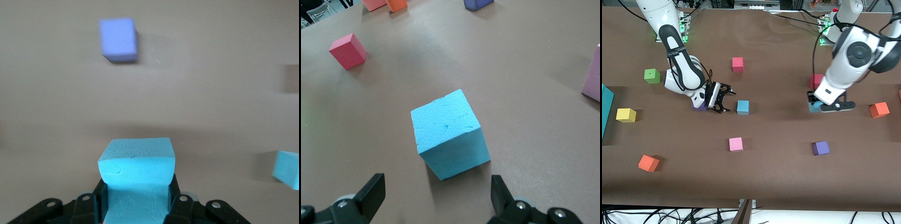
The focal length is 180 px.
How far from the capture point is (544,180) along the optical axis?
17.0 cm

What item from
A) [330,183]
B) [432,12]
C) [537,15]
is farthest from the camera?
[432,12]

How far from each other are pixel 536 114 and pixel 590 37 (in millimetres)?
176

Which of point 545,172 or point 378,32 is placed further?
point 378,32

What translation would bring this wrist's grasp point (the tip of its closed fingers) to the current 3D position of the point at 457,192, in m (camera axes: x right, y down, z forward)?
(0.017, 0.023, 0.023)

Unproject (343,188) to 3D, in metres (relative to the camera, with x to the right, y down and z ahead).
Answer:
(-0.142, 0.100, 0.234)

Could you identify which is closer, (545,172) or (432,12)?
(545,172)

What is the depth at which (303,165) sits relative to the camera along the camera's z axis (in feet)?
0.942

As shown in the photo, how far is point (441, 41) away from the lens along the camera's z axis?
0.428m

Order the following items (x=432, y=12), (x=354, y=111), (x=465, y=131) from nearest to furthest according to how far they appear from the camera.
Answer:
1. (x=465, y=131)
2. (x=354, y=111)
3. (x=432, y=12)

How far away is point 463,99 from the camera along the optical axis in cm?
18.5

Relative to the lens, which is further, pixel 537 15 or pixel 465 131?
pixel 537 15

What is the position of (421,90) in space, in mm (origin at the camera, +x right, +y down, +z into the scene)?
(-54, -39, 323)

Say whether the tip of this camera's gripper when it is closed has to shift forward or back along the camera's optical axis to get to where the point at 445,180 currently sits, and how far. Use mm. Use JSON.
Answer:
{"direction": "forward", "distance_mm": 36}

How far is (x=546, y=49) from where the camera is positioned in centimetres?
29.4

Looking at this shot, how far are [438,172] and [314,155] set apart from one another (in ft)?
0.775

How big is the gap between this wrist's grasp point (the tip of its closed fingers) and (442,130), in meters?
0.044

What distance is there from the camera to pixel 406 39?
0.497 m

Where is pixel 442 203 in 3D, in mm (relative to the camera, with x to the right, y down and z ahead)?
(-10, 93, 185)

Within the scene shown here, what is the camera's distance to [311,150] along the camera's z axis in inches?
12.00

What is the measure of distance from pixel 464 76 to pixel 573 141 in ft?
0.620

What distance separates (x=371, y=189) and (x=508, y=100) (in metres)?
0.194

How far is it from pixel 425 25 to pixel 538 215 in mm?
539

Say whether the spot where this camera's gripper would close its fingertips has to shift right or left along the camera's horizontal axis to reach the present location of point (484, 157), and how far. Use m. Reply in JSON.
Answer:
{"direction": "right", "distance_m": 0.046}

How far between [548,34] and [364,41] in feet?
1.796

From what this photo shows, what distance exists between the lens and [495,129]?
22.5 cm

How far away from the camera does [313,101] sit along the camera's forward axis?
0.423m
